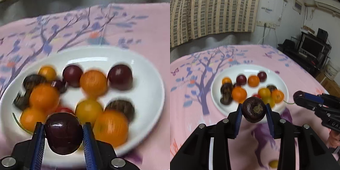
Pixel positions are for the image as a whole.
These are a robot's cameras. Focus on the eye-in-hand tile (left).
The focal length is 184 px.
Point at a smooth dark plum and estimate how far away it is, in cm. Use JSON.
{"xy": [63, 137], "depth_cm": 11.1}
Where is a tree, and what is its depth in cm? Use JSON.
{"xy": [56, 33], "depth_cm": 53.1}
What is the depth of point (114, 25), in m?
0.49
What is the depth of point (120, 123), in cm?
19.2
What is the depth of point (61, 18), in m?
0.64
